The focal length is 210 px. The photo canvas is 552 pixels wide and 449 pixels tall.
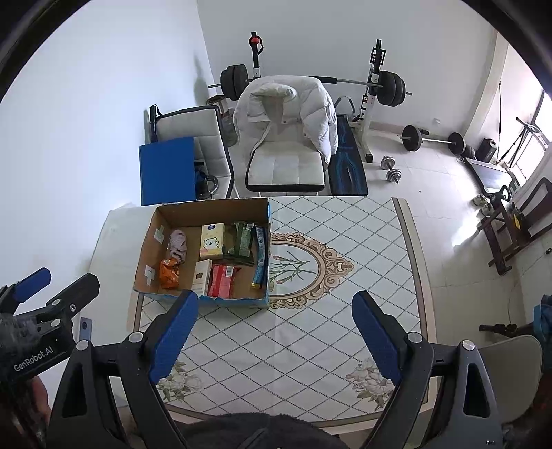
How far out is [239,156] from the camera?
182.5 centimetres

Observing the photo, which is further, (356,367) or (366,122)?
(366,122)

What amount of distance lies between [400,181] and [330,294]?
1.611 meters

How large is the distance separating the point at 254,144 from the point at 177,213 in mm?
860

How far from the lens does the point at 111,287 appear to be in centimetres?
54.1

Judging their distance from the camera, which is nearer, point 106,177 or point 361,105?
point 106,177

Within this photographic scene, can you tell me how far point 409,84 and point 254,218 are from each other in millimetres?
2268

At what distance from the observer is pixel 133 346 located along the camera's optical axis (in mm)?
65

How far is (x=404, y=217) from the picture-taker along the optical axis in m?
0.600

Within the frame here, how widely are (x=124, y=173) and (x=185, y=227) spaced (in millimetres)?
535

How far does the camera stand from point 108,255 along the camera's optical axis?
603 mm

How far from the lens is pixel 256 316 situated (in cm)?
49.0

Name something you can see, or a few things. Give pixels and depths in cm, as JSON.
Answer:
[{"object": "padded jacket", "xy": [317, 115], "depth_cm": 105.5}, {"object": "yellow bear tissue pack", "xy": [212, 242], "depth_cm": 54.4}, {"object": "red pack", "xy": [223, 280], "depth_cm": 50.1}, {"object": "open cardboard box", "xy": [148, 249], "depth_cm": 50.6}, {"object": "pinkish soft cloth", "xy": [178, 244], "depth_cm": 53.9}, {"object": "orange packet", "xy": [169, 273], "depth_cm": 49.9}]

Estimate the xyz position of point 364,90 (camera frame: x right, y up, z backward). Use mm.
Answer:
(883, 1416, -1603)

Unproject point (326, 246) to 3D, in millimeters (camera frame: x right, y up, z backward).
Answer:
(142, -34, -572)

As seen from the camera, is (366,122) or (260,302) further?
(366,122)

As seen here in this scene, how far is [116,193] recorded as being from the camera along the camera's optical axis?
74.7cm

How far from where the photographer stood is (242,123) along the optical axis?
1.149 m
